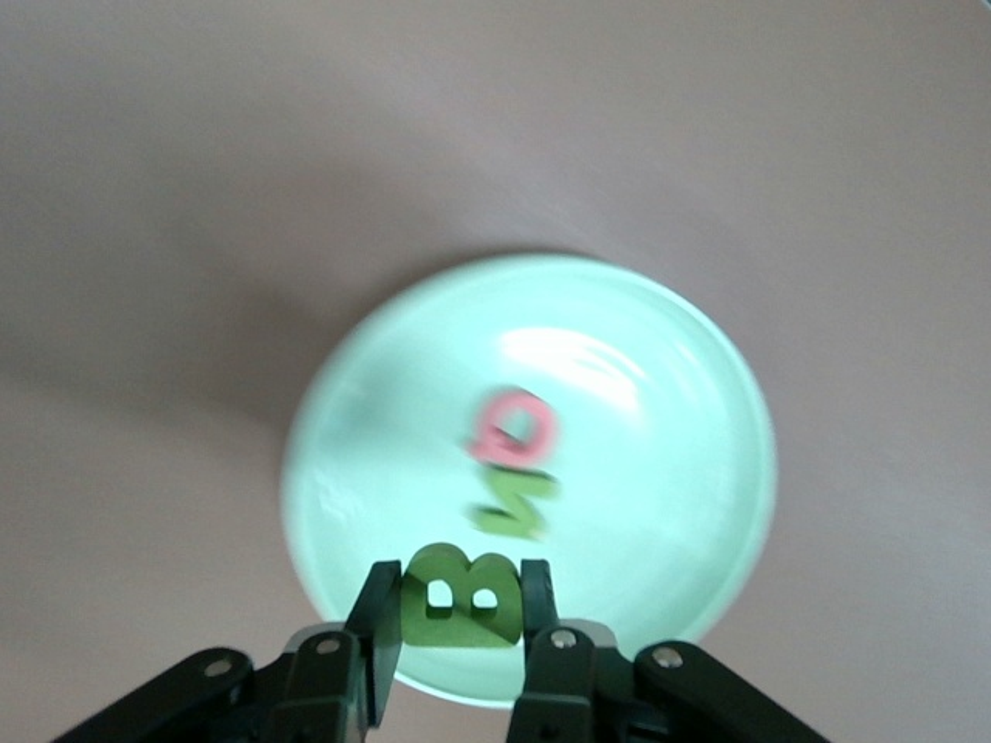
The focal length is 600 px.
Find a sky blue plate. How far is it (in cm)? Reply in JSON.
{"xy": [652, 525], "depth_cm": 27.0}
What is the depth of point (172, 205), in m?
0.22
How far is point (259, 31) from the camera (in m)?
0.21
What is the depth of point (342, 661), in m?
0.11
